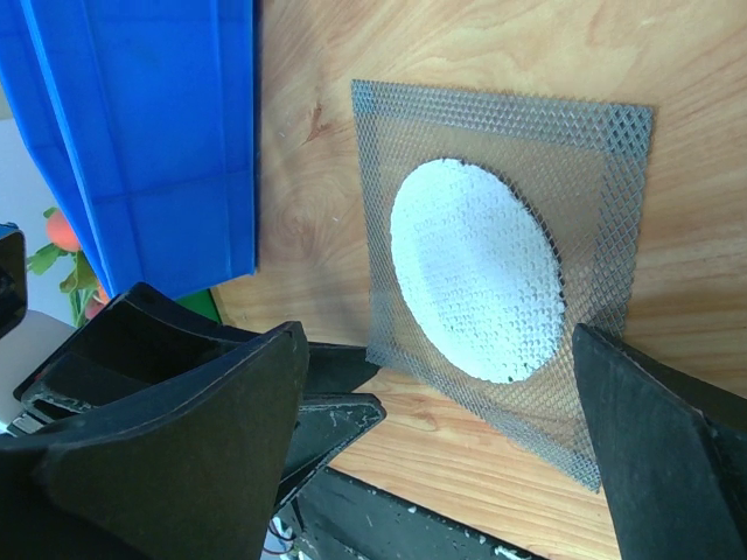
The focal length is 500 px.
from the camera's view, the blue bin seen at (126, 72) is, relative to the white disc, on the left.
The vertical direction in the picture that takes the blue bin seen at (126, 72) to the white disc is down.
